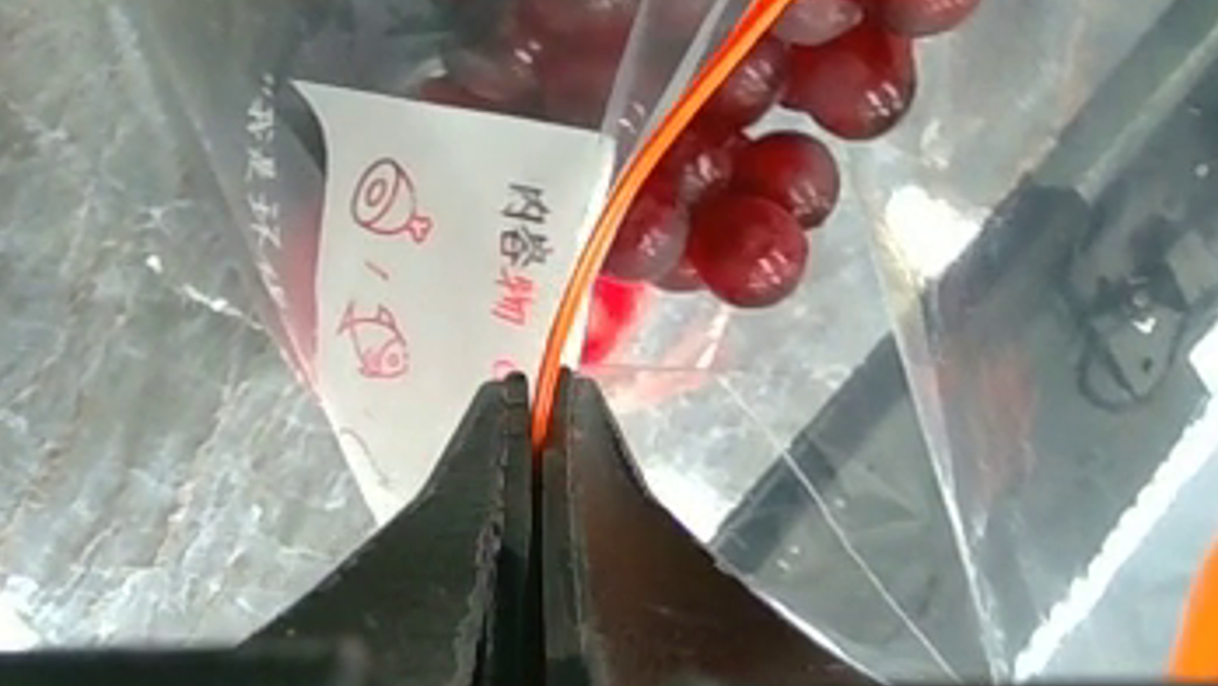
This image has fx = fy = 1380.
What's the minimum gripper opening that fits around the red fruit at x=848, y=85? It's about 20mm across.
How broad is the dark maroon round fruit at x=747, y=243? The dark maroon round fruit at x=747, y=243: about 18mm.
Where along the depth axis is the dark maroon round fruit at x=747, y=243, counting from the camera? I'd say 218mm.
